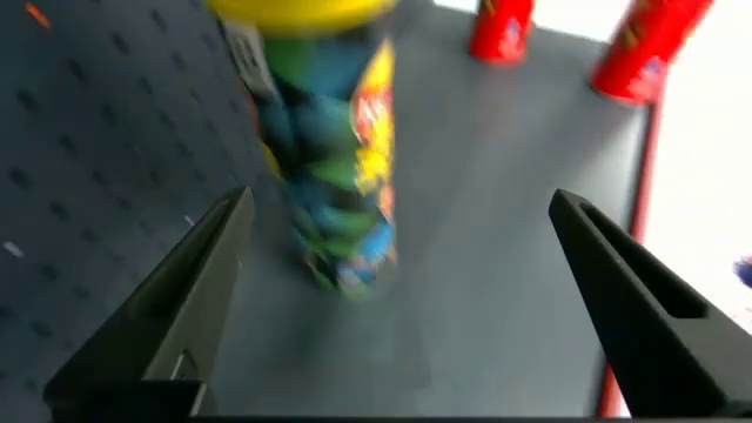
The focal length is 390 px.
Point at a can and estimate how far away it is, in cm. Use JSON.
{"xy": [659, 24], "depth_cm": 32.0}
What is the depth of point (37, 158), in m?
0.173
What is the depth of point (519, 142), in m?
0.357
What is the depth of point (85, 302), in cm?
21.6
